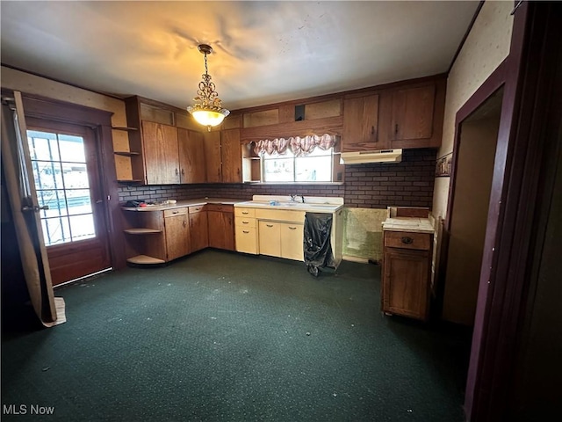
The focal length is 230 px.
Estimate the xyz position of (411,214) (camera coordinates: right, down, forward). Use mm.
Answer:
(1606, 49, 2793)

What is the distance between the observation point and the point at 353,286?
2766 mm

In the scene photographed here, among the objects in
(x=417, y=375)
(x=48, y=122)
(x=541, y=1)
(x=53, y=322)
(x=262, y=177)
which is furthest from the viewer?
(x=262, y=177)

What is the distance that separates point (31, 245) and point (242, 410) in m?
2.23

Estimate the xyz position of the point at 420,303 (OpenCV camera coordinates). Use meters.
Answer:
(1.22, 0.81, 1.99)

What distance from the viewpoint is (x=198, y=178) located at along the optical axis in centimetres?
434

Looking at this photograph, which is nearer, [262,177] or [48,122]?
[48,122]

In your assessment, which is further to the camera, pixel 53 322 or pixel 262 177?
pixel 262 177

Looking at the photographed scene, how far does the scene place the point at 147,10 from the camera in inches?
62.9

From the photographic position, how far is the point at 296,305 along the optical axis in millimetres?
2389

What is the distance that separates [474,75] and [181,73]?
9.15 ft

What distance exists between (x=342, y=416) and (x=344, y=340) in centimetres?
62

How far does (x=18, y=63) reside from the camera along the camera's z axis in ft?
7.60

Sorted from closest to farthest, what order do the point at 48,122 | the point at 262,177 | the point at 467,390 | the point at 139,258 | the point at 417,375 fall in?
the point at 467,390, the point at 417,375, the point at 48,122, the point at 139,258, the point at 262,177

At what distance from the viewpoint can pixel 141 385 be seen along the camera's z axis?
4.83 feet

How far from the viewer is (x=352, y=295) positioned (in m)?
2.55

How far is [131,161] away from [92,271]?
65.9 inches

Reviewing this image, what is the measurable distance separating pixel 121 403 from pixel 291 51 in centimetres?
296

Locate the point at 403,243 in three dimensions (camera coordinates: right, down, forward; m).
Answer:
(1.08, 0.28, 1.99)

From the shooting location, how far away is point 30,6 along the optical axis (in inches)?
60.3

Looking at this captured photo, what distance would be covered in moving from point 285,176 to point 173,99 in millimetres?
2133

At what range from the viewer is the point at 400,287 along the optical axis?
6.68 feet

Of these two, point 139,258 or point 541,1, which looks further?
point 139,258
